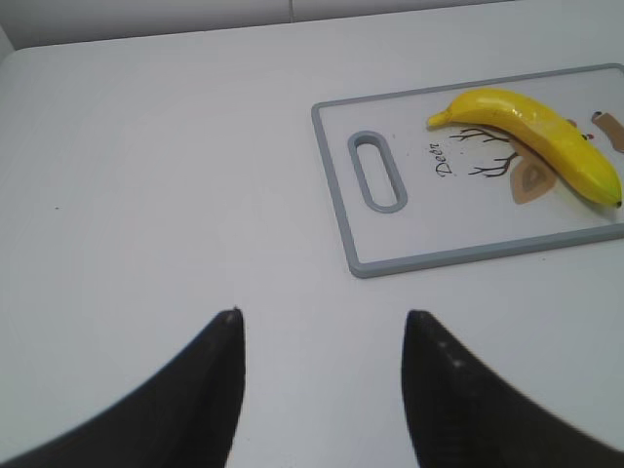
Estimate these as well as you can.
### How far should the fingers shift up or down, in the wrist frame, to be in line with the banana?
up by 0.3 inches

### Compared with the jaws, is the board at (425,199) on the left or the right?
right

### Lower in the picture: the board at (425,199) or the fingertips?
the fingertips

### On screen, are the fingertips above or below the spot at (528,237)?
below

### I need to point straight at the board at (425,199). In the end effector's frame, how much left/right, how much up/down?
right by 3.9 inches, down by 2.5 inches

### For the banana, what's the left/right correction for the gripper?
right by 7.3 inches

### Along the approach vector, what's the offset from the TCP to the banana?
14.8 inches

